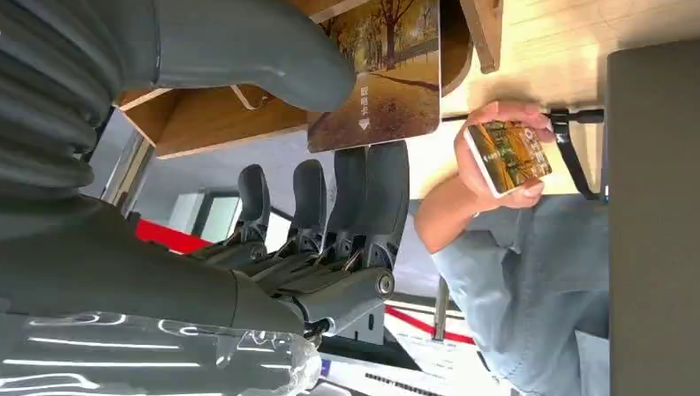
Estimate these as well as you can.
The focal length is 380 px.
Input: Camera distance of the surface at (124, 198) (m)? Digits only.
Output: 0.792
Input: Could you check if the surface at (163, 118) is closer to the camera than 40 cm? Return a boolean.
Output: True
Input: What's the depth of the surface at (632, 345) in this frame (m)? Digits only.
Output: 0.145
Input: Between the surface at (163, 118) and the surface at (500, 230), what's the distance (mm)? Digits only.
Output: 724
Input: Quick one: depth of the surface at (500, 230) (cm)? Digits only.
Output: 80.7
